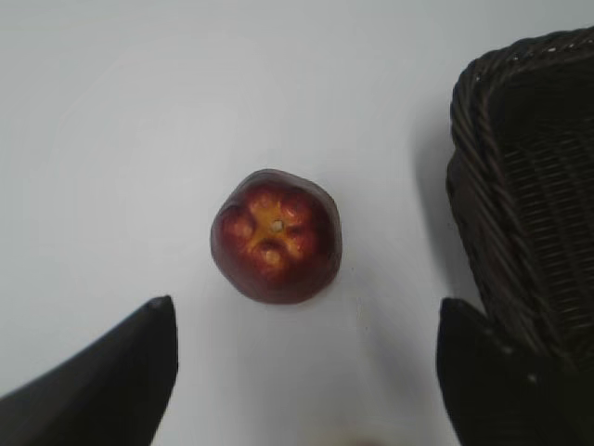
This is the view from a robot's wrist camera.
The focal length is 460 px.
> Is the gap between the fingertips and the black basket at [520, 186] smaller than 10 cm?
no
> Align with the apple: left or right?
left
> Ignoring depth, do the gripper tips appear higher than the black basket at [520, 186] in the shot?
no
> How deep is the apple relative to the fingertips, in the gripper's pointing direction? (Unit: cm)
10.5 cm
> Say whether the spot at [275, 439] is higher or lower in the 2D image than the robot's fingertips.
lower
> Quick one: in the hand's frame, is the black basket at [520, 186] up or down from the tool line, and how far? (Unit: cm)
2.8 cm down
